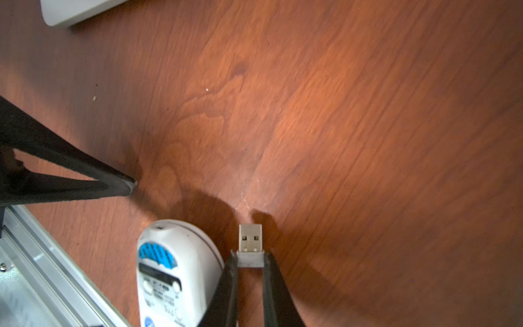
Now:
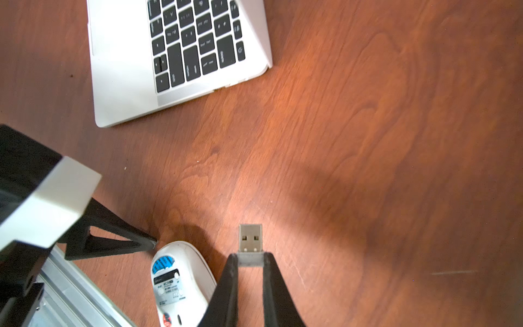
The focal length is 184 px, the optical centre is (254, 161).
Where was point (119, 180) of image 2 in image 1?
[86, 116]
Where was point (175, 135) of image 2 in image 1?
[169, 41]
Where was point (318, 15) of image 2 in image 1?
out of view
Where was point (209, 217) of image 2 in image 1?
[222, 184]
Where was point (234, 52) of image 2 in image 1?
out of view
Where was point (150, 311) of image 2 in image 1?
[134, 298]
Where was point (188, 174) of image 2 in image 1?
[190, 111]
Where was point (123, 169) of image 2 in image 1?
[91, 99]
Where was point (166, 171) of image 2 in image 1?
[155, 105]
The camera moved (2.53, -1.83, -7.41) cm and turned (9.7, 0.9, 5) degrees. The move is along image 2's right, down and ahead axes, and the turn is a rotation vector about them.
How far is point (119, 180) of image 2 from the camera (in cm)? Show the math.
Same point in image 1: (86, 116)
Lens distortion: small
With the camera's turn undone = (86, 116) rotated by (-9.7, -0.9, -5) degrees = (82, 162)
Parallax in x = 82 - 119 = -37 px
Pixels from centre = 82 - 254 = -172 px
Depth = (focal length * move right - pixels from centre * move ahead) / parallax = (184 * 2.53 - (-172) * (-7.41)) / (-37) = (465.52 - 1274.52) / (-37) = -809 / (-37) = 21.9 cm
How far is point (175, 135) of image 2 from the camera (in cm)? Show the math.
Same point in image 1: (169, 41)
Lens distortion: small, but non-square pixels can throw off triangulation
Estimated depth ~ 19.7 cm
